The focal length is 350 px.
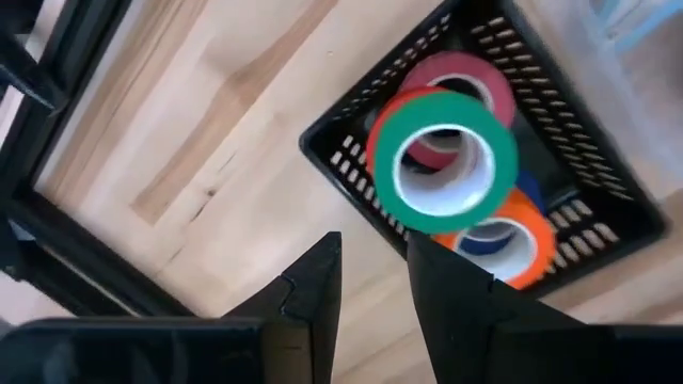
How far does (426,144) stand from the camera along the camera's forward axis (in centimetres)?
17.7

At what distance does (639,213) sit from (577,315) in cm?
12.0

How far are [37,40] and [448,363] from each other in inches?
11.45

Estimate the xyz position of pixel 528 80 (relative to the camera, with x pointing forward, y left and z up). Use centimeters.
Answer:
(16.7, -9.0, 5.6)

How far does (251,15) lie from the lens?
204 millimetres

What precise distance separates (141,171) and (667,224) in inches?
12.79

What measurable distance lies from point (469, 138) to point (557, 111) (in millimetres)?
53

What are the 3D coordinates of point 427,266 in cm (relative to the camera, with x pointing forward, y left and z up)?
(8.6, -2.1, -1.8)

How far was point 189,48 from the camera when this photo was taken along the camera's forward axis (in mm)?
217

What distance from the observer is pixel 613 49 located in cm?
18.2

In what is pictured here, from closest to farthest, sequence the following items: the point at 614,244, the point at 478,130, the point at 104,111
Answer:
the point at 478,130, the point at 614,244, the point at 104,111

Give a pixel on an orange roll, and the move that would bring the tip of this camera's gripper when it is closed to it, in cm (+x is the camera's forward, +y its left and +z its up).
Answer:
(523, 240), offset (8.0, -8.9, -0.6)

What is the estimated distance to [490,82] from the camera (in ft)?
0.567

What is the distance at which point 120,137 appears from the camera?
0.825ft

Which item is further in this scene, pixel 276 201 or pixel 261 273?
pixel 261 273

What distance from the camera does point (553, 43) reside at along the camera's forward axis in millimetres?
184

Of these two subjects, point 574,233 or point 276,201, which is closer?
point 574,233

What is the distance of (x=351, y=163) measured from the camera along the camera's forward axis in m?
0.199
